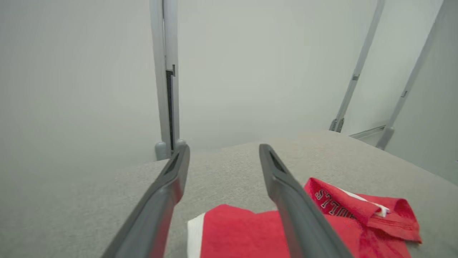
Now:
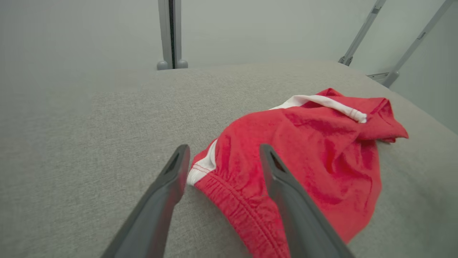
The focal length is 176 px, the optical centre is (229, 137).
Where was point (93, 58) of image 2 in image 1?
[91, 146]
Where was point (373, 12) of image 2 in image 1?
[353, 79]
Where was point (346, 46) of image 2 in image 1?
[336, 109]
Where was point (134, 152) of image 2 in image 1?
out of view
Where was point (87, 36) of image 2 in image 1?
[87, 126]
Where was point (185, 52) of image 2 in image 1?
[183, 131]
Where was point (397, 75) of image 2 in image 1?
[392, 130]
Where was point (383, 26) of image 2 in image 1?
[365, 88]
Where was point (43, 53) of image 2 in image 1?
[40, 145]
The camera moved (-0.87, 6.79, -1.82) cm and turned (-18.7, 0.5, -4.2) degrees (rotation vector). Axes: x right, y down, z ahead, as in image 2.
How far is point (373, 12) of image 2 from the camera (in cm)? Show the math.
In image 1: (353, 79)
Lens distortion: too large to triangulate
Depth: about 86.1 cm
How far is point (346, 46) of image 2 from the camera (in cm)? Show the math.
In image 1: (336, 109)
Lens distortion: small
With the camera's turn undone = (336, 109) rotated by (18.7, -0.5, 4.2) degrees = (349, 54)
Parallax in y = 54 - 46 = 8 px, too small to triangulate
Depth: about 98.4 cm
